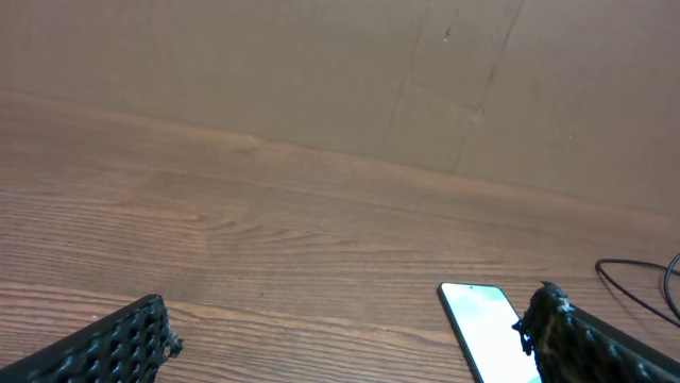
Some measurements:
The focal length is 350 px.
- how far away is the surface at column 532, row 269 from the camera in this shot
A rough figure will do.
- 0.44 m
- I need to know which is nearer the camera, the brown cardboard wall located at column 318, row 73 or the surface at column 223, row 197.
- The surface at column 223, row 197
- Depth reading at the surface at column 604, row 112? A rough figure will do.
- 0.62 m
- distance from camera to the surface at column 568, row 144? A rough figure will do.
- 0.65 m
- How far does the brown cardboard wall located at column 318, row 73 sit from the surface at column 445, row 232? A rough figure will do.
- 0.32 m
